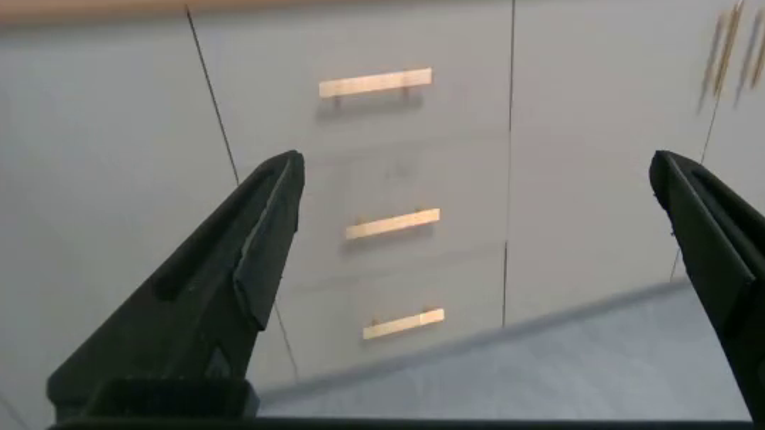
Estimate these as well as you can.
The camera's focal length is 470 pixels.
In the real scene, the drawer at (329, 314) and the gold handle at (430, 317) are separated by 19 centimetres, point to point.
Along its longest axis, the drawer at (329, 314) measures 40 centimetres.
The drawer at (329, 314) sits 82 centimetres from the camera.
